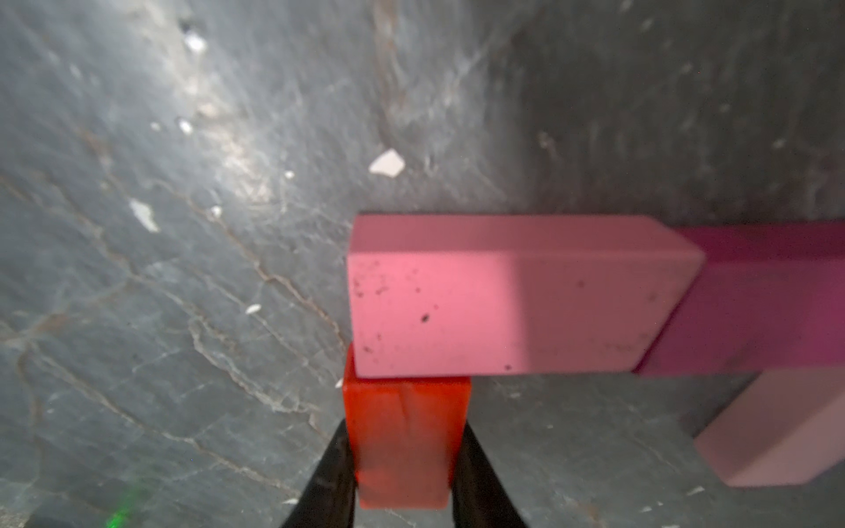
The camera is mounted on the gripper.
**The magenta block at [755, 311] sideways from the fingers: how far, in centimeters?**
right: 6.6 centimeters

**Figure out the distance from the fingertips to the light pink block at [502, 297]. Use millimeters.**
approx. 65 millimeters

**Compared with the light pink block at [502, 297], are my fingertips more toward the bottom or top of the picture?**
bottom

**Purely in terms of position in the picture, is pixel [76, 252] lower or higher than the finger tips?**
higher

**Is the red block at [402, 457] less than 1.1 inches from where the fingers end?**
yes

